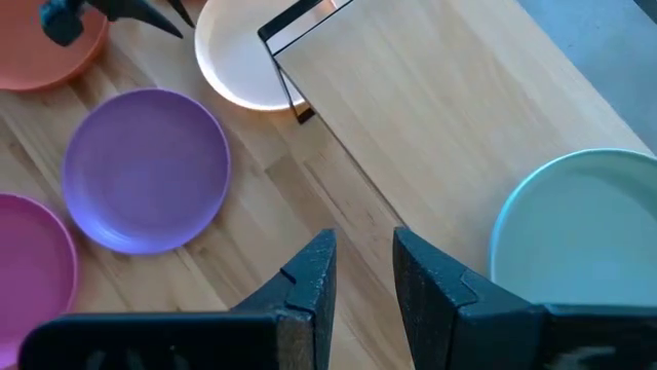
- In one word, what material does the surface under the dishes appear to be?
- Wood
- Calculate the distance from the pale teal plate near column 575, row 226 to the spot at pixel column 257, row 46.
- About 401 mm
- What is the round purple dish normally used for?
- It is normally used for serving or holding food.
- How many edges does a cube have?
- Twelve edges
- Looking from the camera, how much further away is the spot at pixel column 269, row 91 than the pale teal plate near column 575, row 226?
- About 165 mm
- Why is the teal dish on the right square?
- The teal dish isn't square; it is round.
